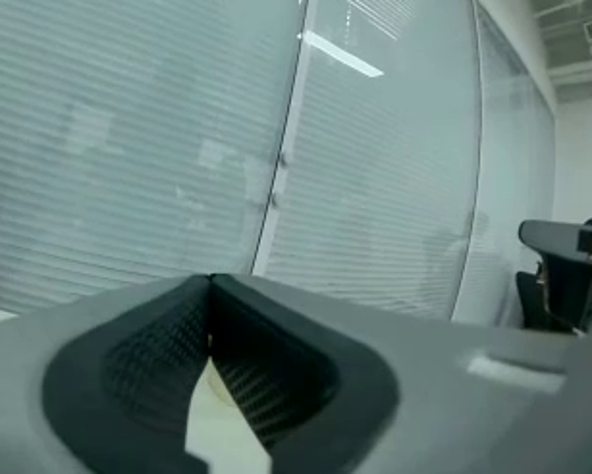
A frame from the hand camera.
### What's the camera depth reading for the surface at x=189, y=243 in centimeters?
59

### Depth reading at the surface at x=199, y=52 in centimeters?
50

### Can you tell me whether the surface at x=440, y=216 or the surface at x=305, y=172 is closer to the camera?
surface at x=305, y=172

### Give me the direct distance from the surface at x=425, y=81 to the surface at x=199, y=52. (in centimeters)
86

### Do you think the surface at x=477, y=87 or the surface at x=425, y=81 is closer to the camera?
surface at x=425, y=81

